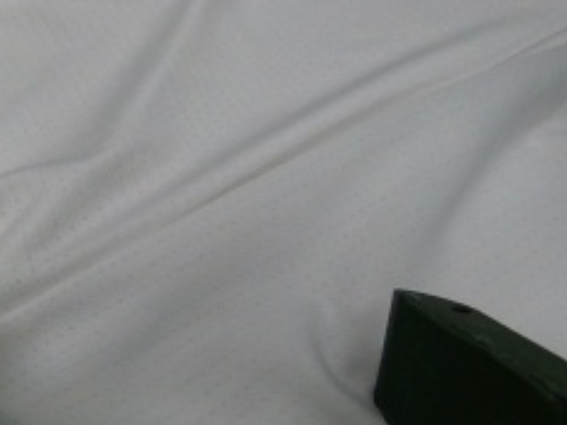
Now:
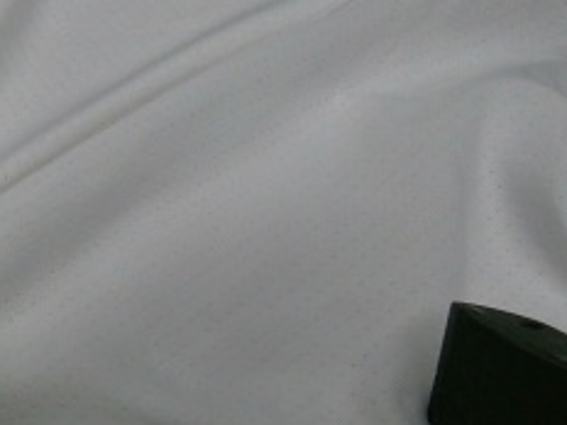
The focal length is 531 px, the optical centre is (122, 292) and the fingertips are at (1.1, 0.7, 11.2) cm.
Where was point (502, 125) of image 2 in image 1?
out of view
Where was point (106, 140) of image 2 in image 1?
[295, 163]
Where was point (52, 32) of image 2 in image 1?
[232, 55]
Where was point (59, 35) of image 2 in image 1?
[240, 58]
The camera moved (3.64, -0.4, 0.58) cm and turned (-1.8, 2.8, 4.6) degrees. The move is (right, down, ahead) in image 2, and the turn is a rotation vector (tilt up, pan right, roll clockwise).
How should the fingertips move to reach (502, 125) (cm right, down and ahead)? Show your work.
In image 1: out of view, so can't triangulate
Depth by eye ≈ 12.7 cm
Right of the camera = (x - centre x) × depth / focal length = (502 - 122) × 12.7 / 531 = 9.1 cm
Down from the camera = (y - centre y) × depth / focal length = (125 - 292) × 12.7 / 531 = -4.0 cm
Offset = (right, down, depth) - fingertips = (9.1, -4.0, 12.7) - (1.1, 0.7, 11.2) = (8.0, -4.7, 1.5) cm
Between the fingers? no
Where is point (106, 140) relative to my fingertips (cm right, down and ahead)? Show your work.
In image 1: (295, 163)
Lens distortion: small
Without the rotation = (295, 163) rotated by (1.8, -2.8, -4.6) degrees = (257, 135)
Parallax in x = 257 - 106 = 151 px
Pixels from centre = 257 - 122 = 135 px
Depth = (focal length × move right - pixels from centre × move ahead) / parallax = (531 × 3.64 - 135 × 0.58) / 151 = (1932.84 - 78.3) / 151 = 1854.54 / 151 = 12.3 cm
Right of the camera = (x - centre x) × depth / focal length = (106 - 122) × 12.3 / 531 = -0.4 cm
Down from the camera = (y - centre y) × depth / focal length = (140 - 292) × 12.3 / 531 = -3.5 cm
Offset = (right, down, depth) - fingertips = (-0.4, -3.5, 12.3) - (1.1, 0.7, 11.2) = (-1.5, -4.2, 1.1) cm
Between the fingers? no
